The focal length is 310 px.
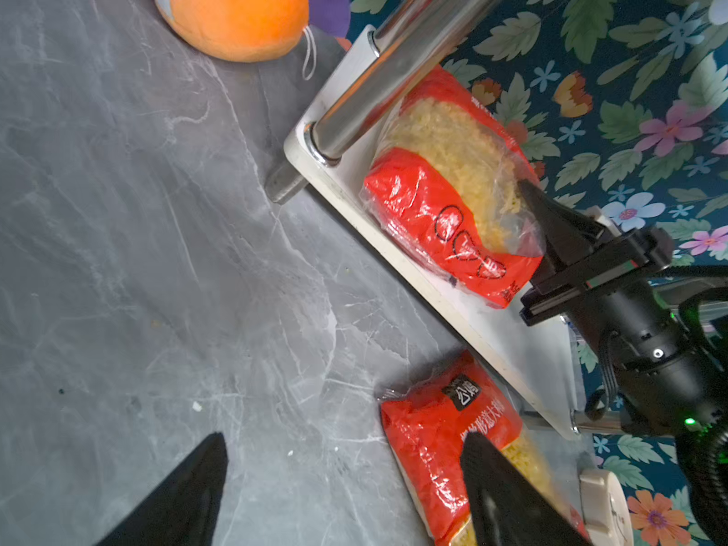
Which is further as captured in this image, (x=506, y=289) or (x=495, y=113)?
(x=495, y=113)

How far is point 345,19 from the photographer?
214 millimetres

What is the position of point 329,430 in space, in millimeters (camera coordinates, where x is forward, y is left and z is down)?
(226, 27, 111)

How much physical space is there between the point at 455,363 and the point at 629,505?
2.070 ft

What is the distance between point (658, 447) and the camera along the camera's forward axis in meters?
0.658

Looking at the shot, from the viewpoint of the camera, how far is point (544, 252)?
24.6 cm

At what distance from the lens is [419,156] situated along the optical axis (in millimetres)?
190

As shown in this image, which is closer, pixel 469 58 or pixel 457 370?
pixel 457 370

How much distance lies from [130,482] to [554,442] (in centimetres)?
60.6

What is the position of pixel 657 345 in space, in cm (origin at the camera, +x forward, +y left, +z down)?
(22.2, -20.4, 4.7)

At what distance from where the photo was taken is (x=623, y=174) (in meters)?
0.497

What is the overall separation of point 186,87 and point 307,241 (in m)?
0.135

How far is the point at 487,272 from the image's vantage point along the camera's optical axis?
0.224 m

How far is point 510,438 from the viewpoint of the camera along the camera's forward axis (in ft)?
0.938

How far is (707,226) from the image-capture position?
54.3cm

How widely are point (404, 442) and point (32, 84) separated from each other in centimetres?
32.1

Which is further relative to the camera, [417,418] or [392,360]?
[392,360]

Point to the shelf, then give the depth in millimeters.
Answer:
[487, 331], 307 millimeters
